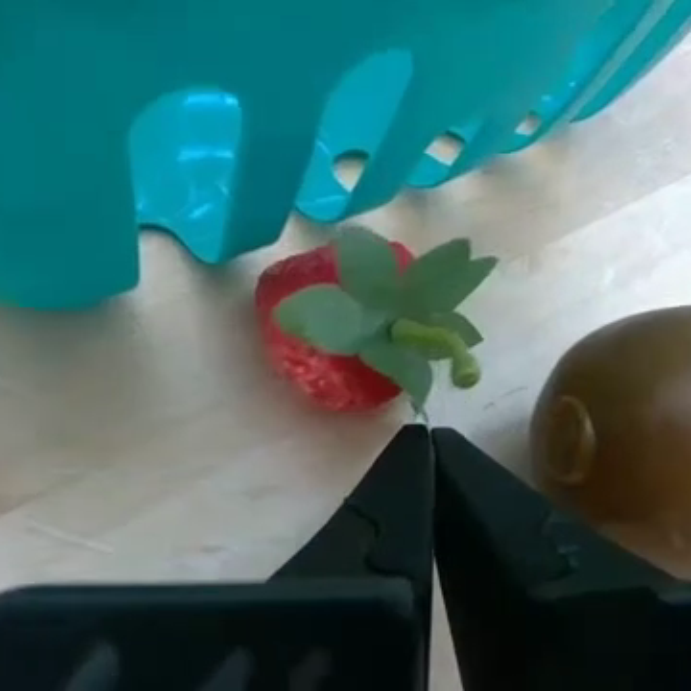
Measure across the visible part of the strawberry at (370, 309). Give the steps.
Real span: about 3.5 cm
Opposite edges: (360, 409), (379, 237)
Apparent span = sqrt((379 - 360)^2 + (409 - 237)^2) = 173 px
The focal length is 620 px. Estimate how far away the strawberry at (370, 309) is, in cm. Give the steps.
Distance from the camera = focal length * real span / apparent span = 620 * 3.5 / 173 = 12.5 cm
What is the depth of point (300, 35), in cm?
7.3
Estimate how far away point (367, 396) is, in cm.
11.9
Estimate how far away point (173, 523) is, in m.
0.11
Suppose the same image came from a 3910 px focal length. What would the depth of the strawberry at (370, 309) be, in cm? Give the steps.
Distance from the camera = focal length * real span / apparent span = 3910 * 3.5 / 173 = 79.1 cm
